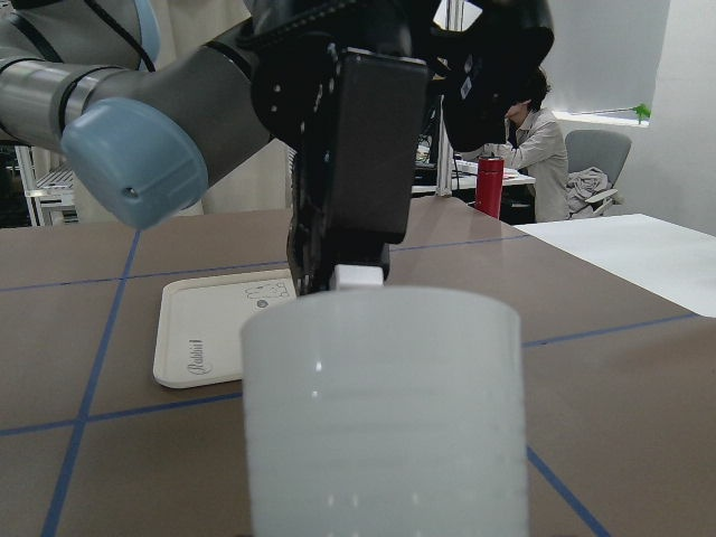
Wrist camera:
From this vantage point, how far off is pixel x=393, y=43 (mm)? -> 219
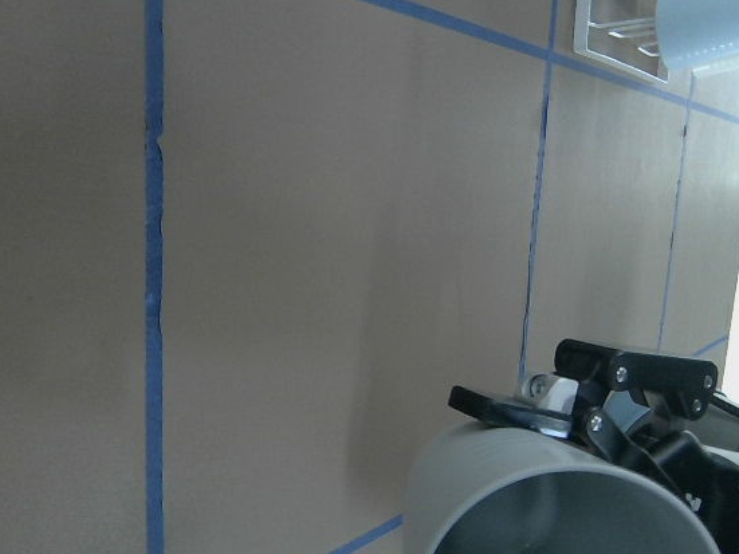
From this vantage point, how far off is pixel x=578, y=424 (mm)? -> 243
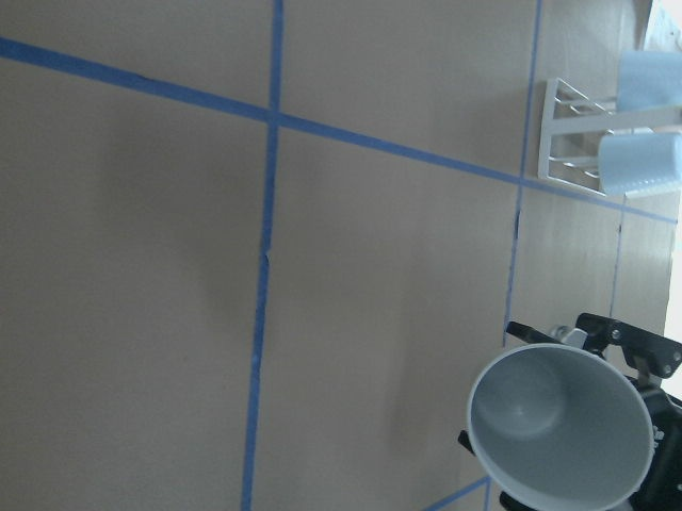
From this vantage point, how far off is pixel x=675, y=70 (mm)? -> 584
